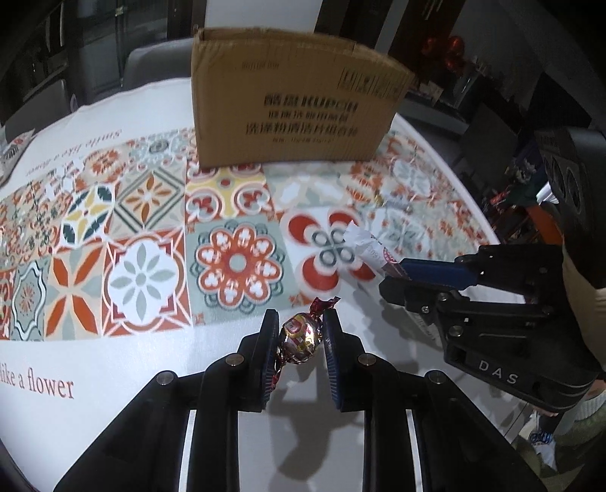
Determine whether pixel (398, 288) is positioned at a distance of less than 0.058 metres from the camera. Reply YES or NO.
NO
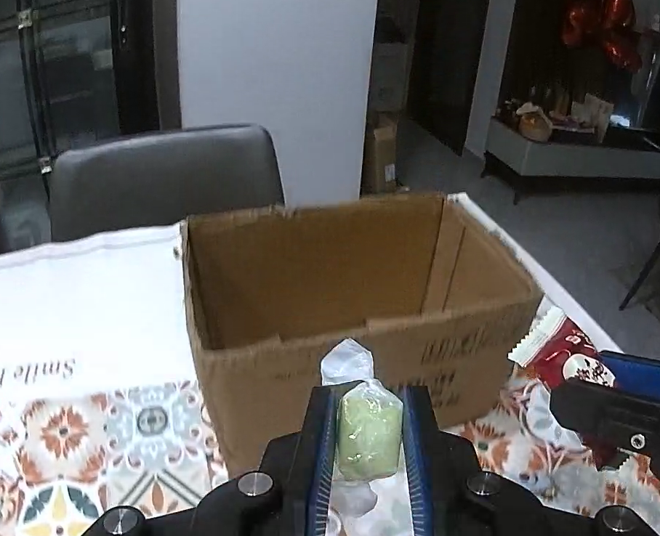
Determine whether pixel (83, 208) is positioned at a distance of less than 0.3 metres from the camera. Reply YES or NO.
NO
